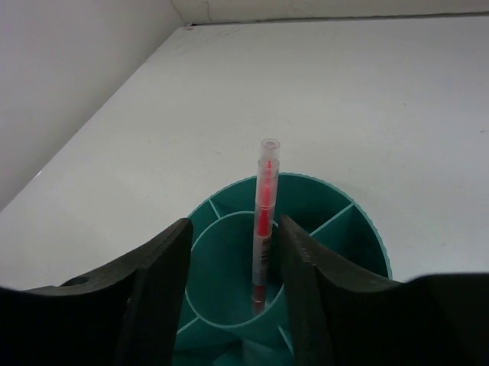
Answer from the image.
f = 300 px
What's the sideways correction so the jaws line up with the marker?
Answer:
Right: 1.3 cm.
